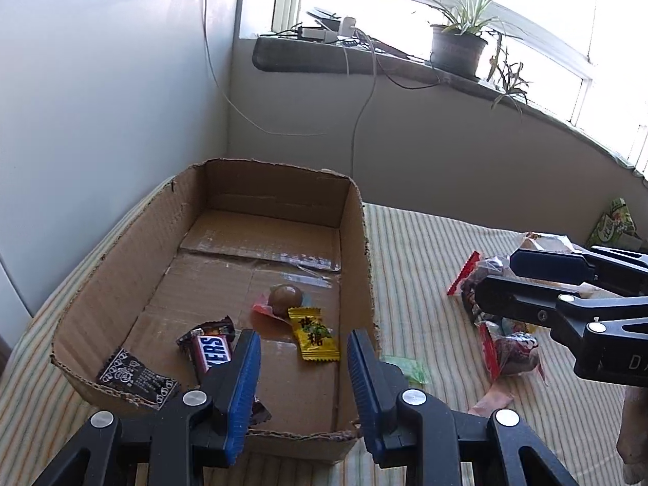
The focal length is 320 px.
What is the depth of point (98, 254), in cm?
27.2
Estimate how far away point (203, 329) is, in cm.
20.3
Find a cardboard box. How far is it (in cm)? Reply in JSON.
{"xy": [231, 229], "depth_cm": 31.7}
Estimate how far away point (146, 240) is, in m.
0.230
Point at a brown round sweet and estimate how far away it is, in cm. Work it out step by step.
Position in the image: (285, 297)
Edges: (281, 317), (289, 284)
Size in the image = sqrt((289 - 281)**2 + (317 - 284)**2) = 34 px
Physical size ~ 2.6 cm
Depth = focal length * physical size / size in the image = 320 * 2.6 / 34 = 24.5 cm
